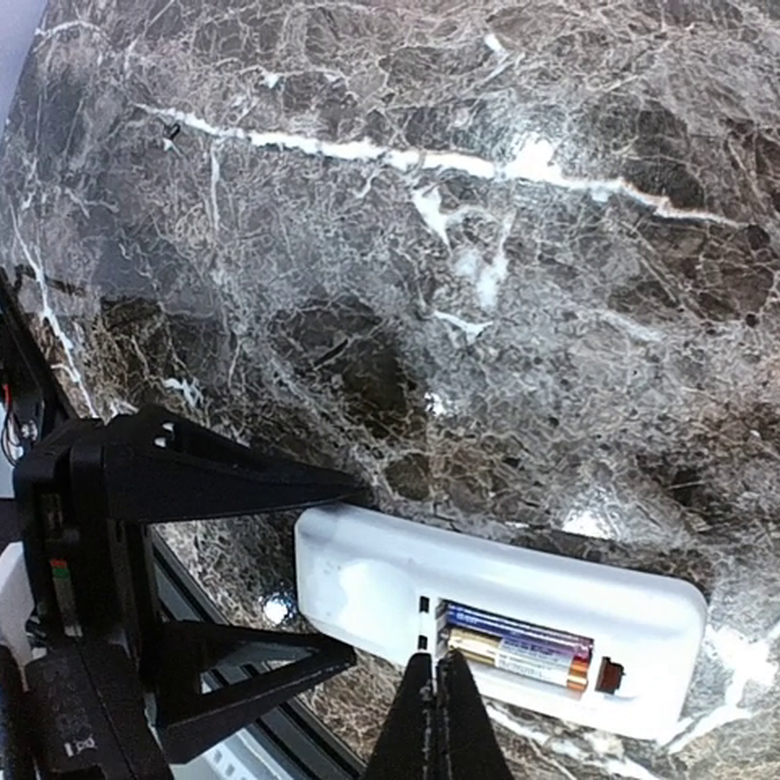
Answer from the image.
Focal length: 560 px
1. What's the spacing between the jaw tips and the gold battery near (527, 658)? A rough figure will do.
Approximately 2 inches.
